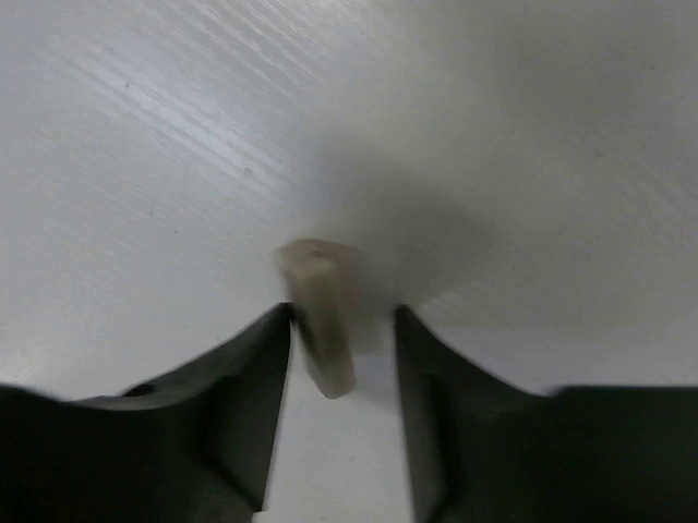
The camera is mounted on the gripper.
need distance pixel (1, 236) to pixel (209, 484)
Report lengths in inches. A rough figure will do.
6 inches
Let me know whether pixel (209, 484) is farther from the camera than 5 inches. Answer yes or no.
no
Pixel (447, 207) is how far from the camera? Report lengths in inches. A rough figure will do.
5 inches
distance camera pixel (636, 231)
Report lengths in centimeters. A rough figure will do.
12 centimeters
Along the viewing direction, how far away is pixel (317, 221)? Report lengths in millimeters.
132 millimeters
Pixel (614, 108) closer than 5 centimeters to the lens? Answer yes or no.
no
